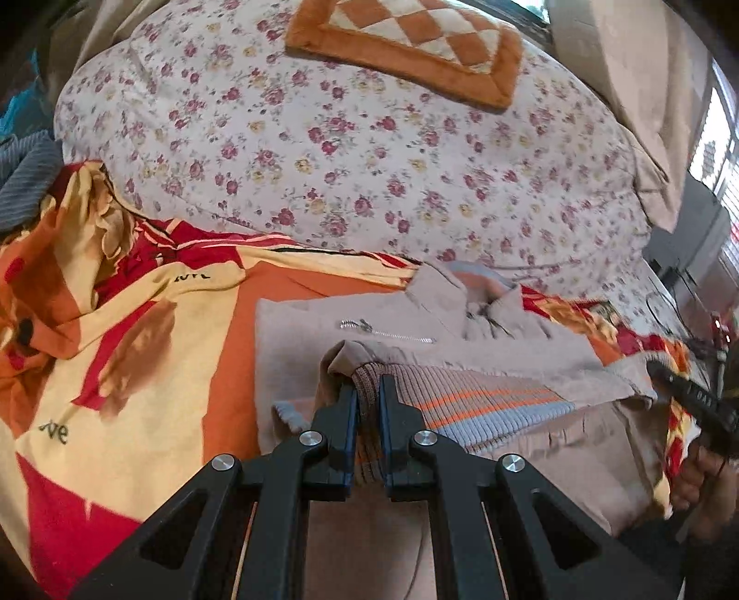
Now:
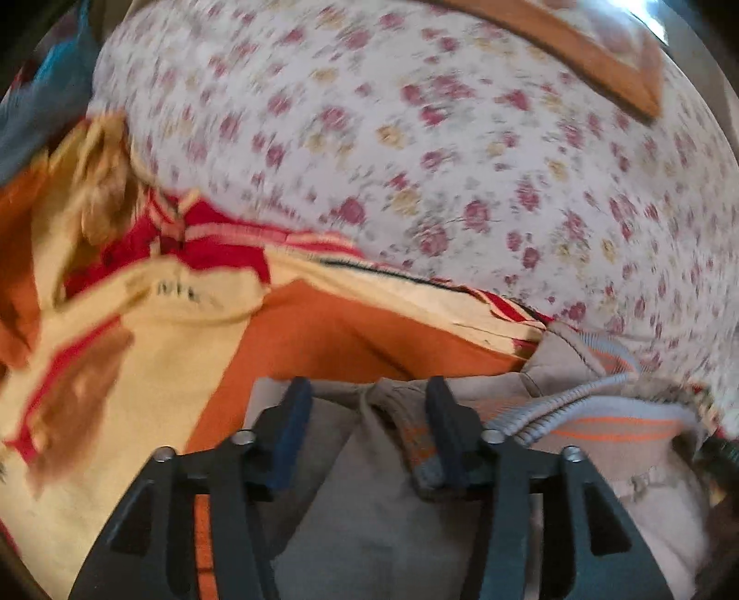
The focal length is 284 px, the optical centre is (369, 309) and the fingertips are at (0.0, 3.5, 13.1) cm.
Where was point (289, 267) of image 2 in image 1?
[253, 256]
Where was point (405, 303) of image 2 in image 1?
[327, 266]
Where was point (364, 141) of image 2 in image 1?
[288, 171]
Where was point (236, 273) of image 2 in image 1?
[222, 263]
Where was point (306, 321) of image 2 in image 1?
[272, 283]
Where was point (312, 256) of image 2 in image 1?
[265, 248]
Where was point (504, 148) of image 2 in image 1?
[378, 160]
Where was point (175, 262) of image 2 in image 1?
[179, 263]
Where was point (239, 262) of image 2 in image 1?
[222, 257]
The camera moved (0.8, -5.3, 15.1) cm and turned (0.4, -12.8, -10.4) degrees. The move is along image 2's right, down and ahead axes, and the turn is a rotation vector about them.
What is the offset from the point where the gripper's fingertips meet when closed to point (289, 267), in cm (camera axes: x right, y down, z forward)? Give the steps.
Match in image 1: (253, 256)
Lens distortion: too large to triangulate
Depth ≈ 22.5 cm
Right of the camera ≈ -6.6 cm
Down from the camera ≈ -3.4 cm
Offset = (right, down, depth) - fingertips = (-6.6, -3.4, 22.5) - (0.0, 3.5, 13.1) = (-6.6, -6.9, 9.4) cm
If I closed now, would that point be between the fingertips? no
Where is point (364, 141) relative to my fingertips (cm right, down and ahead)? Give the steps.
Match in image 1: (288, 171)
Lens distortion: too large to triangulate
Depth ≈ 22.5 cm
Right of the camera ≈ -0.5 cm
Down from the camera ≈ -15.2 cm
Offset = (right, down, depth) - fingertips = (-0.5, -15.2, 22.5) - (0.0, 3.5, 13.1) = (-0.5, -18.7, 9.4) cm
If I closed now, would that point be between the fingertips? no
